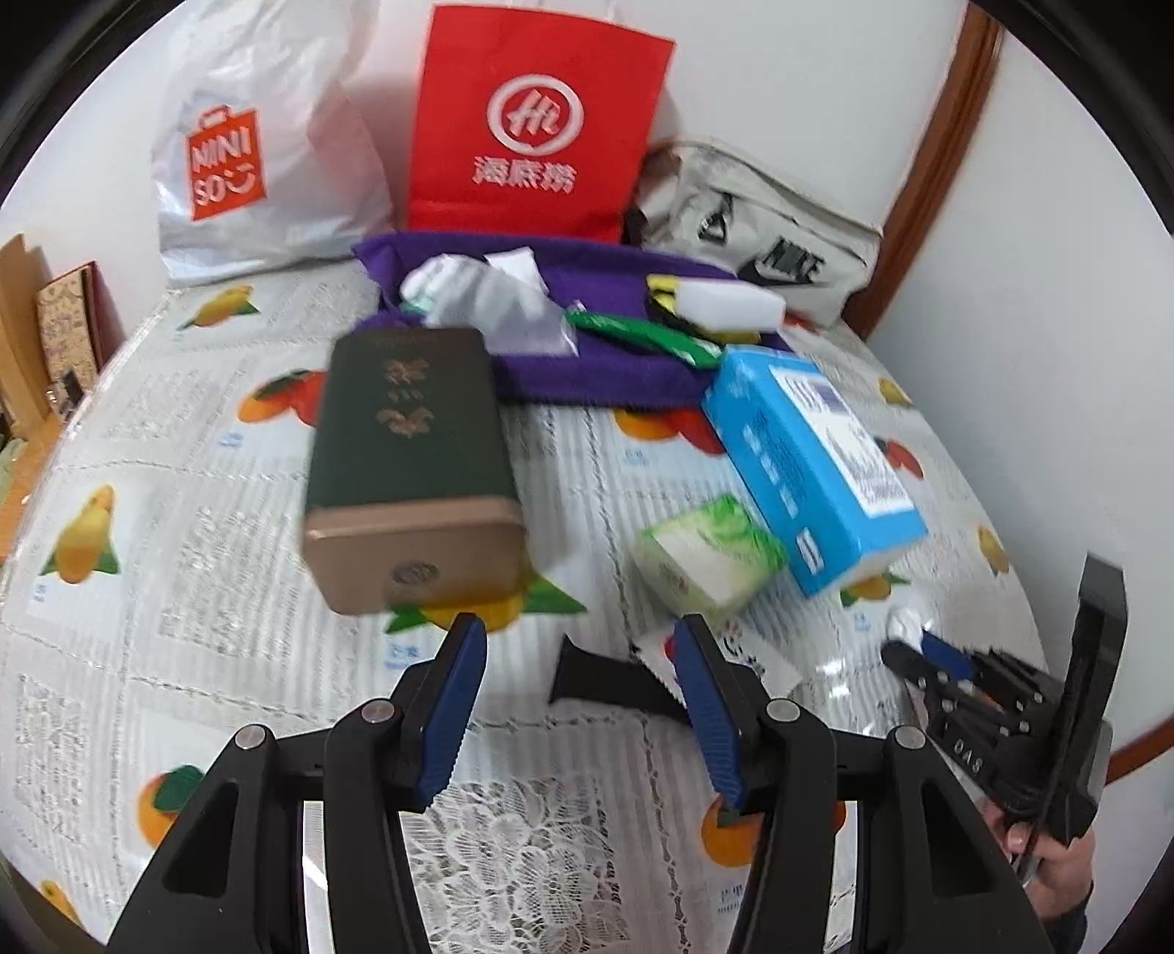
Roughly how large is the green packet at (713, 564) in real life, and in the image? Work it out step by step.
Real span ≈ 5.4 cm
Opposite edges: (668, 519), (749, 600)
Span in pixels = √((749 − 668)² + (600 − 519)²) = 115 px
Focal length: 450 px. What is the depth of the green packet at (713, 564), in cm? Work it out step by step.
Distance from the camera = focal length × real span / span in pixels = 450 × 5.4 / 115 = 21.1 cm
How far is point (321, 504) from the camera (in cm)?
13.1
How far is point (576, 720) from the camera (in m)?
0.168
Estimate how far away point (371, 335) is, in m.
0.187
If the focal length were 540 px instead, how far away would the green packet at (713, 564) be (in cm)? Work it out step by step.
Distance from the camera = focal length × real span / span in pixels = 540 × 5.4 / 115 = 25.4 cm
